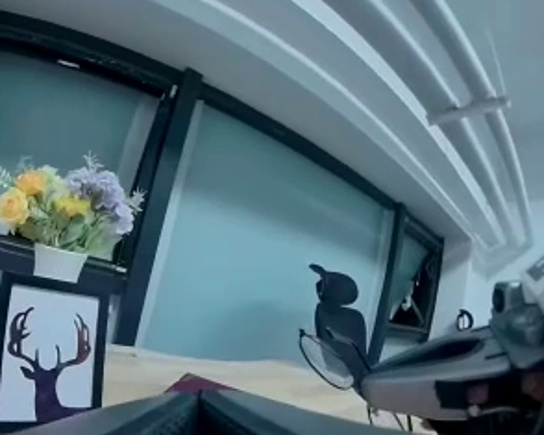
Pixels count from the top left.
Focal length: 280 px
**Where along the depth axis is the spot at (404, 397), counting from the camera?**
16.1 cm.

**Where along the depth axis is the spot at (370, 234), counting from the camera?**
196.5 cm.

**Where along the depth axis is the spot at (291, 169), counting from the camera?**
151.2 cm.

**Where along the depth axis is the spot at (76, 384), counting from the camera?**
26.5 cm.

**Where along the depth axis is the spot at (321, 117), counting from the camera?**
131.4 cm.

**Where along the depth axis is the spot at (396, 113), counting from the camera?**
149.3 cm.

